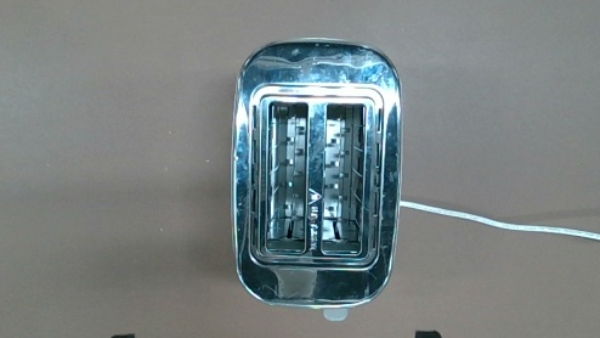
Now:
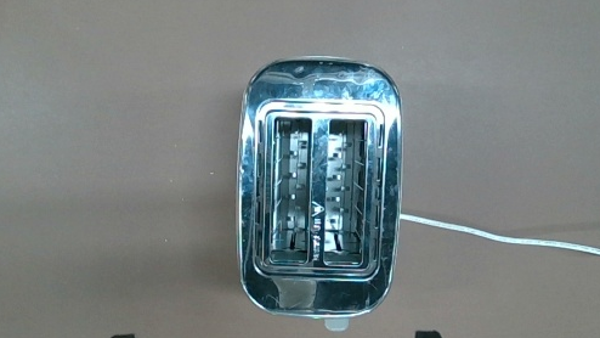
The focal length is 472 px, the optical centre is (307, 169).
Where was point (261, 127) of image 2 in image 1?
[256, 112]
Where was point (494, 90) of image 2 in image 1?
[497, 73]
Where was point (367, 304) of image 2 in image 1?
[366, 294]
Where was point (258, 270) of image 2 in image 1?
[254, 260]
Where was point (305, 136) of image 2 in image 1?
[302, 122]
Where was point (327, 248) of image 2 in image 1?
[325, 237]
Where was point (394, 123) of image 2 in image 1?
[393, 107]
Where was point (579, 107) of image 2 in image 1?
[585, 90]
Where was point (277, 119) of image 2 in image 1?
[272, 104]
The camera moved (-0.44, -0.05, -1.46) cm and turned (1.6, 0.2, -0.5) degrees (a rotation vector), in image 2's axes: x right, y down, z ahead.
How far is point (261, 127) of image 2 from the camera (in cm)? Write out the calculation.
In image 1: (256, 112)
Lens distortion: small
With the camera's turn undone = (256, 112) rotated by (-1.6, -0.2, 0.5) degrees = (255, 125)
Parallax in x = 255 − 261 = -6 px, too small to triangulate
Depth by eye ≈ 44.3 cm
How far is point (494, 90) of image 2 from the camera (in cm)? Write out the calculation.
In image 1: (497, 73)
Lens distortion: small
With the camera's turn undone = (497, 73) rotated by (-1.6, -0.2, 0.5) degrees = (495, 88)
Parallax in y = 88 − 90 = -2 px, too small to triangulate
Depth by eye ≈ 61.2 cm
